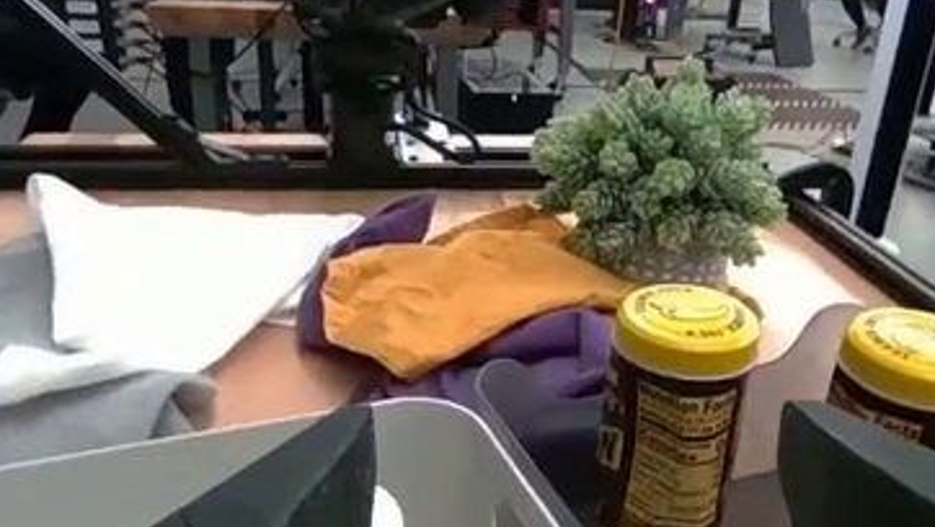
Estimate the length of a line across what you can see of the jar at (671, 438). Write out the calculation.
Real size ≈ 4.7 cm
Edges: (602, 425), (734, 451)
Apparent size = √((734 - 602)² + (451 - 425)²) = 135 px
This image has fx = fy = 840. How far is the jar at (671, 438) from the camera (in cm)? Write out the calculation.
Distance = focal length × real size / apparent size = 840 × 4.7 / 135 = 29.2 cm
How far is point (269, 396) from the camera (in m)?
0.437
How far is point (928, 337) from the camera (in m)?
0.276
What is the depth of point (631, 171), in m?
0.466
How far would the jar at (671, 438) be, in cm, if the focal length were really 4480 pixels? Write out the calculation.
Distance = focal length × real size / apparent size = 4480 × 4.7 / 135 = 156.0 cm
